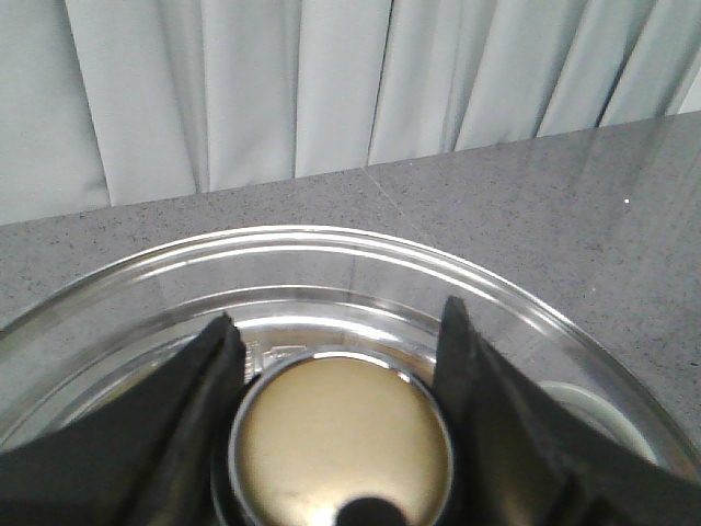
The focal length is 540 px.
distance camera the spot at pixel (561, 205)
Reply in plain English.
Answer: Measured from the camera, the spot at pixel (561, 205) is 24.1 in away.
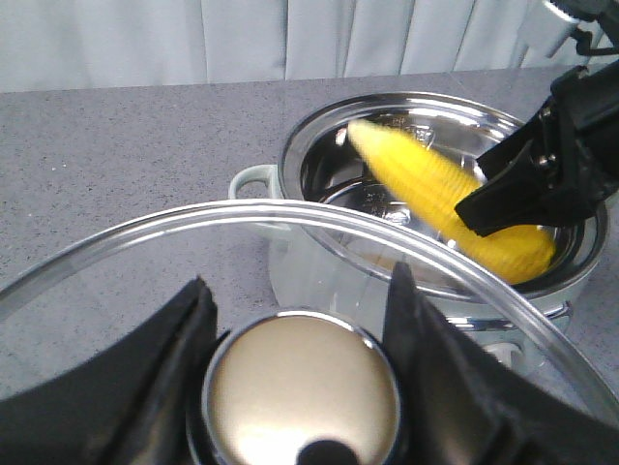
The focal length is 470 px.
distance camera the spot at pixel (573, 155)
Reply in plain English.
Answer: Measured from the camera, the spot at pixel (573, 155) is 10.2 in away.
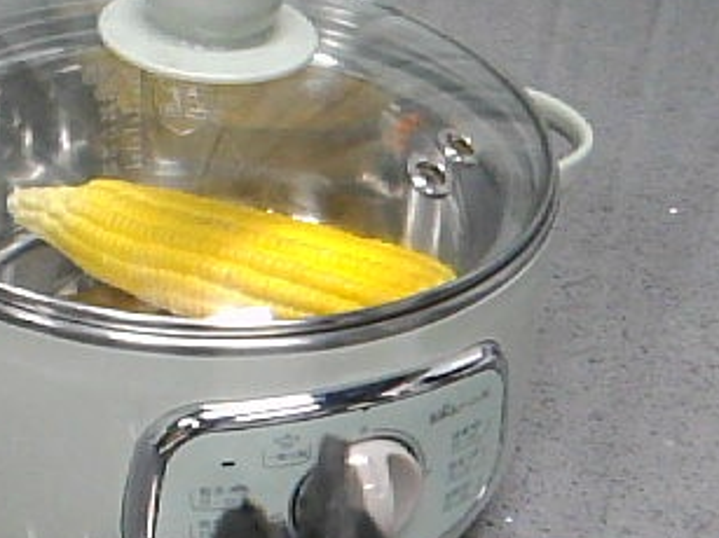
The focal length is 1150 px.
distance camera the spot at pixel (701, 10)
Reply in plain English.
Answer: Measured from the camera, the spot at pixel (701, 10) is 36.3 in away.
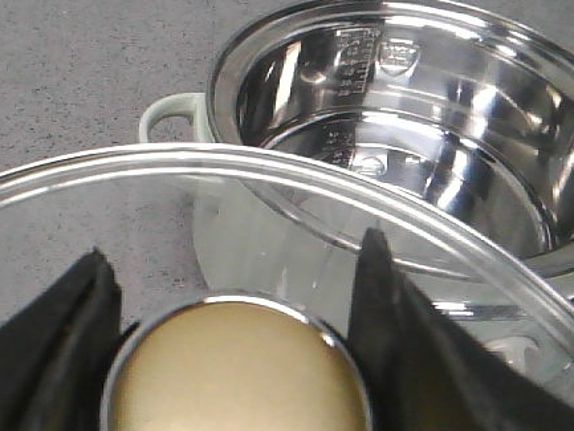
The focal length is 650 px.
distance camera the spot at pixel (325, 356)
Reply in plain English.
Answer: Measured from the camera, the spot at pixel (325, 356) is 4.1 in away.
